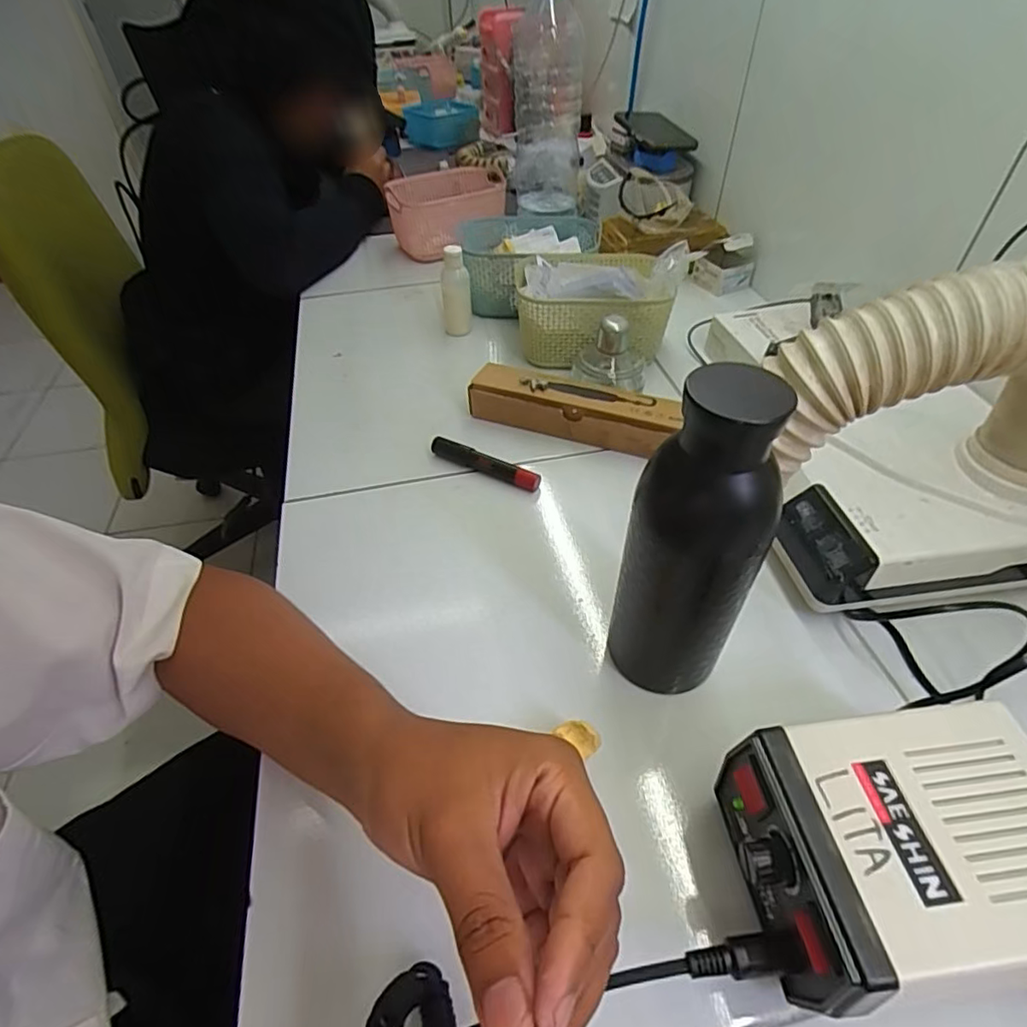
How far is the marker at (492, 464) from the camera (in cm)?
52.3
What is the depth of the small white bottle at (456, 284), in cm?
67.0
